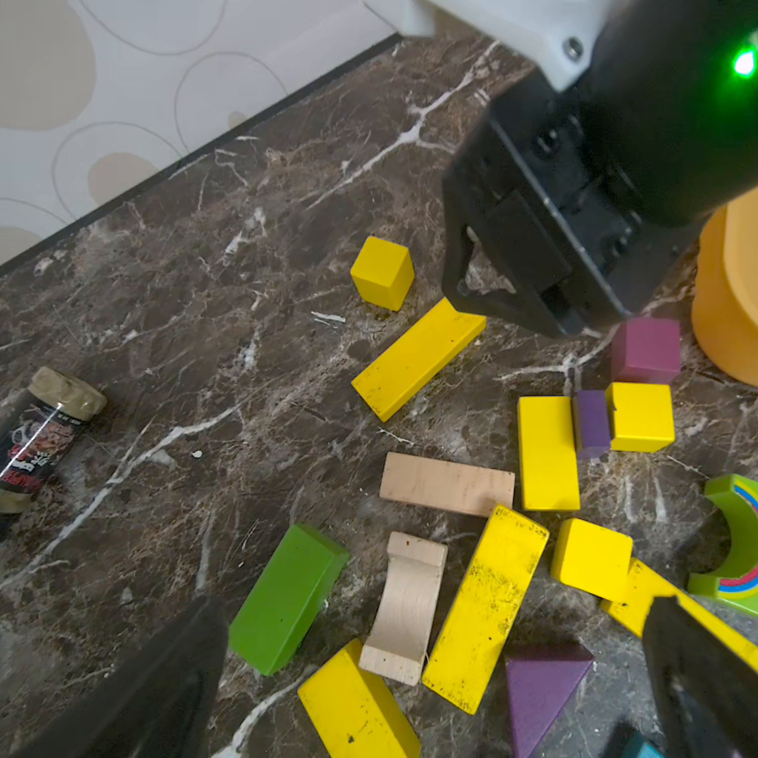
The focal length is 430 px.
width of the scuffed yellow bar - 3.0 centimetres
